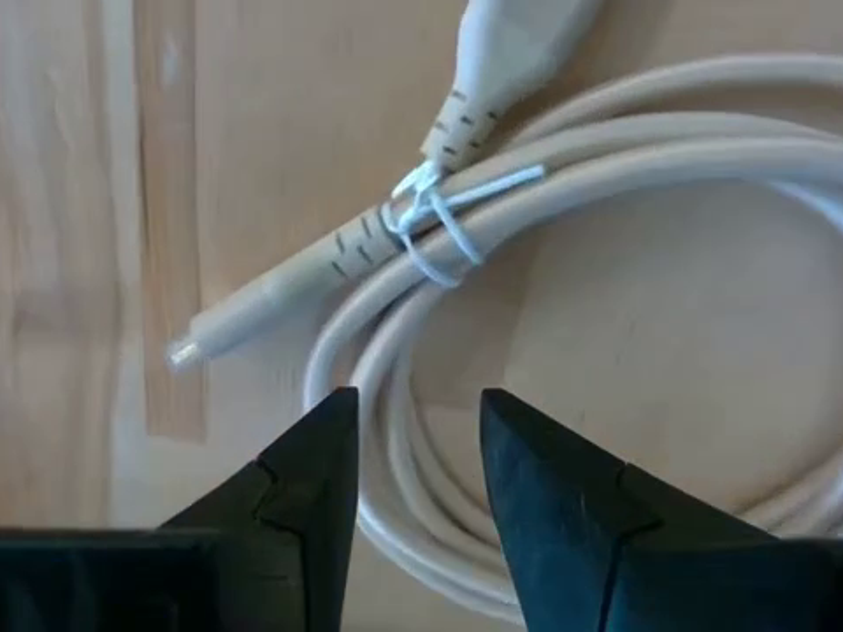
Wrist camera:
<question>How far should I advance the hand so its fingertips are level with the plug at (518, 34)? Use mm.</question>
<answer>20 millimetres</answer>
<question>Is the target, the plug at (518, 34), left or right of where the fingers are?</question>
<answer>right</answer>
